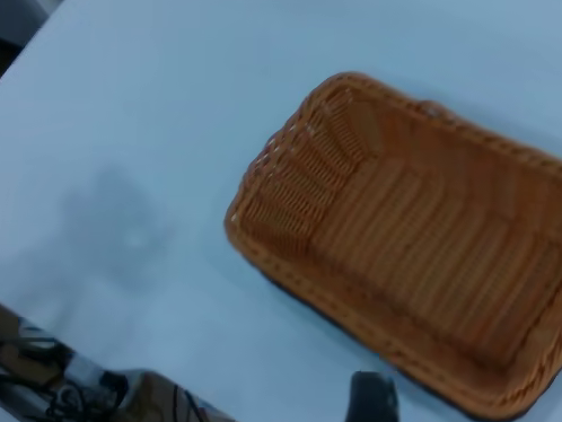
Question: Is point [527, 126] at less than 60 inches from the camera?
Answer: yes

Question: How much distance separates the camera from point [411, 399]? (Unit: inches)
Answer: around 24.4 inches

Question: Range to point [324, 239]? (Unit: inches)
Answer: around 26.2 inches

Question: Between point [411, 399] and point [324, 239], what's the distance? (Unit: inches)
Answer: around 6.7 inches

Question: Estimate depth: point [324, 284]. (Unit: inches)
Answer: around 23.6 inches

